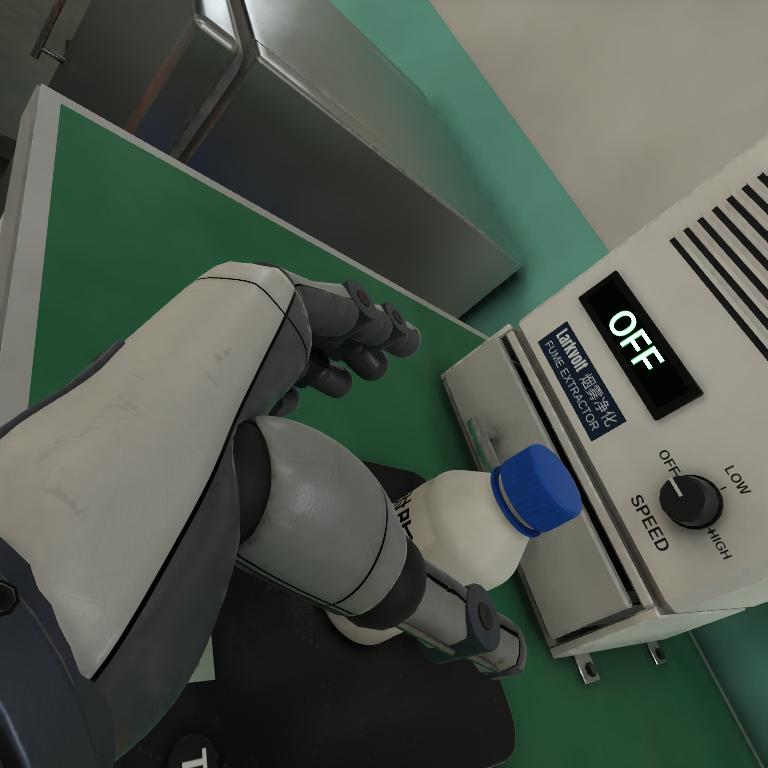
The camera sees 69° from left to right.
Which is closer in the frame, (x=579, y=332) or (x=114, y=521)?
(x=114, y=521)

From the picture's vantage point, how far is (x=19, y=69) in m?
1.66

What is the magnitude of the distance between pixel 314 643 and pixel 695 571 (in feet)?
0.83

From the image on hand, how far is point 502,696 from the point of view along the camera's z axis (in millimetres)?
315

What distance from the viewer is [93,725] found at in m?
0.07

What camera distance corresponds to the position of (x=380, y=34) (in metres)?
1.44

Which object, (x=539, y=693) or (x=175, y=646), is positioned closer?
(x=175, y=646)

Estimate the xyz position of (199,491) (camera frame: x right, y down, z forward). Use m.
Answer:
(-0.027, 0.016, 0.083)

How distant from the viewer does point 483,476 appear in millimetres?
235

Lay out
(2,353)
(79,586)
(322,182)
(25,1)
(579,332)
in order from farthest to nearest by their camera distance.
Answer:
(25,1), (322,182), (579,332), (2,353), (79,586)

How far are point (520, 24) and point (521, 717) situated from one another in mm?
1193

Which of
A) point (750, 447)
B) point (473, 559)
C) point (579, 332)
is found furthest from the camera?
point (579, 332)

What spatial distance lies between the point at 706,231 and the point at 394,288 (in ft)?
0.95

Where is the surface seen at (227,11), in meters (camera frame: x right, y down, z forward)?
(-0.159, -0.379, 0.572)

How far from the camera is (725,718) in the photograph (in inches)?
22.34

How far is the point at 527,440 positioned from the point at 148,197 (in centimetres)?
32.9

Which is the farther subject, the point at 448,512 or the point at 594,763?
the point at 594,763

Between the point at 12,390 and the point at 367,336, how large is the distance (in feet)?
0.51

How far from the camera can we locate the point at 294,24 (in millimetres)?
725

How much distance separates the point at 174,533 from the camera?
77 mm

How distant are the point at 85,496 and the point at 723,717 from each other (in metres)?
0.70

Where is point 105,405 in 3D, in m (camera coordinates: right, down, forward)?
(-0.042, 0.003, 0.084)

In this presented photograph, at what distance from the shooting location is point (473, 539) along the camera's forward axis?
219 millimetres
